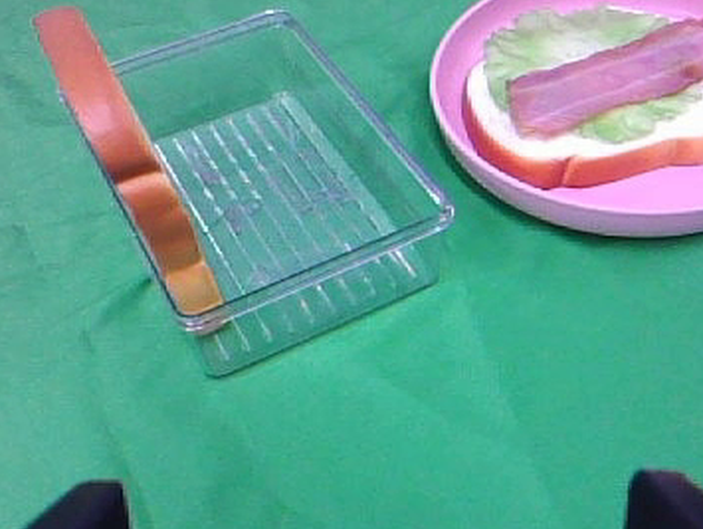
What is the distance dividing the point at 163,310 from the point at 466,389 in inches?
5.95

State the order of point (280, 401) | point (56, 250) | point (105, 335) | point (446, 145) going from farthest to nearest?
point (446, 145) > point (56, 250) > point (105, 335) > point (280, 401)

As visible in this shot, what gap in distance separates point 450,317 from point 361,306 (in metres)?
0.042

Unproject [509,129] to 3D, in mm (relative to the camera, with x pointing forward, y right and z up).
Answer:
(505, 82, 70)

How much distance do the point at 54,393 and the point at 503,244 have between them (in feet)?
0.737

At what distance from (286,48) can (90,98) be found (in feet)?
0.659

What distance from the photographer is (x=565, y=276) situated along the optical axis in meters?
0.469

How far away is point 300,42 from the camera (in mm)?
532

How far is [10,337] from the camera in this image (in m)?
0.467

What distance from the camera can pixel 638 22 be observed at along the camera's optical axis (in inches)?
21.61

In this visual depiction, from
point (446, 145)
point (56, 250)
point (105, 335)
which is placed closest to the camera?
point (105, 335)

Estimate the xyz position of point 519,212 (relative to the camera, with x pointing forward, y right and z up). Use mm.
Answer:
(501, 87, 26)

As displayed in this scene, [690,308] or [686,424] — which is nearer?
[686,424]

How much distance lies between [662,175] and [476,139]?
0.322 feet

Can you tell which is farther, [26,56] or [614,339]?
[26,56]

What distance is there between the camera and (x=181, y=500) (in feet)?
1.319

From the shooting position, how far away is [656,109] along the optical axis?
50.4 cm

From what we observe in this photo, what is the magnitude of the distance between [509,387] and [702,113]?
18.9 cm

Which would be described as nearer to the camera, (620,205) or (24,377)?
(24,377)

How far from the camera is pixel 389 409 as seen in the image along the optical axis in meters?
0.425

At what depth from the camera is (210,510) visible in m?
0.398

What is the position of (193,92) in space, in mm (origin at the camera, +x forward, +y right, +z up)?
(558, -89, 97)

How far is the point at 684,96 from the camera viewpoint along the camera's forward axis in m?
0.511
